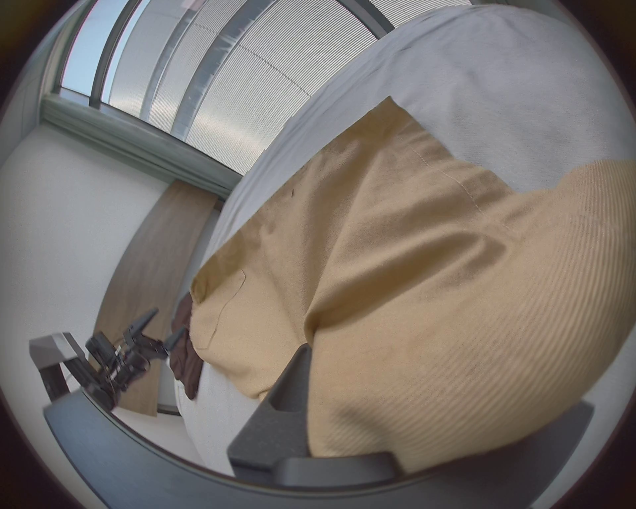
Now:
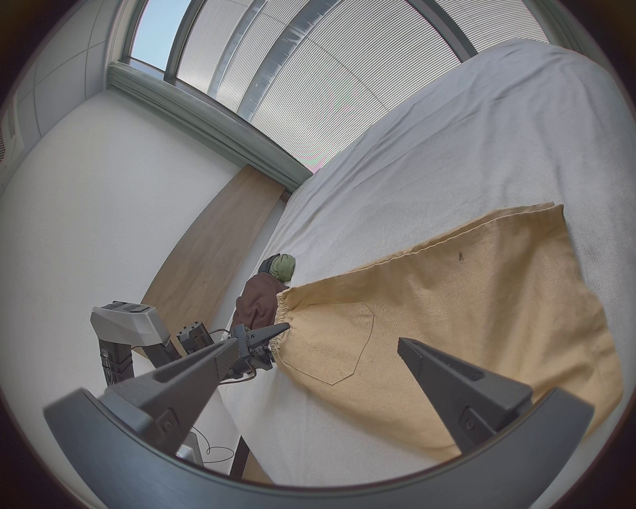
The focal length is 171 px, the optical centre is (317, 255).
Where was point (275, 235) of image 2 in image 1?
[210, 246]
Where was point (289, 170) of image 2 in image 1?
[220, 178]
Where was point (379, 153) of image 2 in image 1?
[291, 135]
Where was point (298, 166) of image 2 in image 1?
[229, 172]
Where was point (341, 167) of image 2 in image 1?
[262, 161]
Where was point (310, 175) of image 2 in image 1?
[240, 178]
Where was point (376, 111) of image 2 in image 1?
[297, 102]
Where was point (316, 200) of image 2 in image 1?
[240, 200]
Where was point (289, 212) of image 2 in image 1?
[222, 220]
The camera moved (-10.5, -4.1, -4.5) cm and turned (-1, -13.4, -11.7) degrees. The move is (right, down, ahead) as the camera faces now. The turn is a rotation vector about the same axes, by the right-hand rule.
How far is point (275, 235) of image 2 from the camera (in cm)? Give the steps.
Same point in image 1: (210, 246)
Lens distortion: too large to triangulate
Depth ≈ 102.1 cm
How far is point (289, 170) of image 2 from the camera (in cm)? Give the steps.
Same point in image 1: (220, 178)
Lens distortion: too large to triangulate
Depth ≈ 126.1 cm
